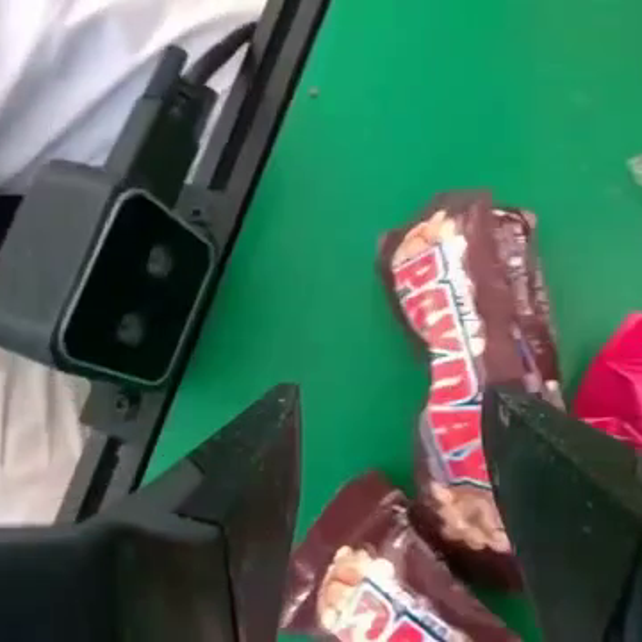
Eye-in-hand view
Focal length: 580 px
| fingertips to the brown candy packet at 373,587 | 4.8 cm |
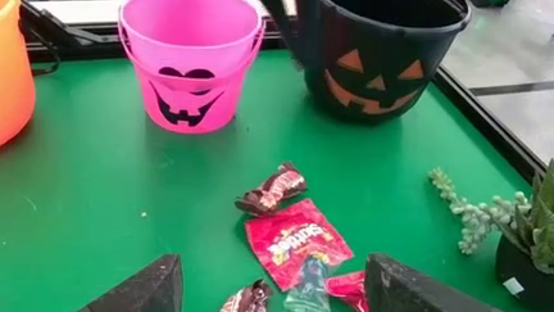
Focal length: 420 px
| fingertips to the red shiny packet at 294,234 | 28.7 cm |
